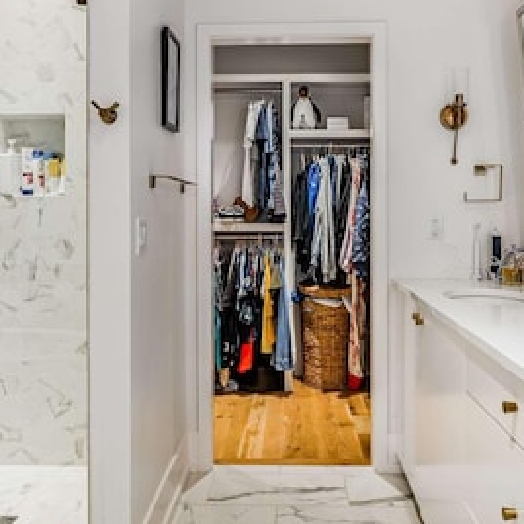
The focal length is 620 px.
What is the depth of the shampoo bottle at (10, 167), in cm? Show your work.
Endpoints: (10, 139), (10, 196)
True size ≈ 24.0 cm
Size in the image = 196 − 139 = 57 px
Distance from the camera = focal length × true size / size in the image = 620 × 24.0 / 57 = 261.1 cm
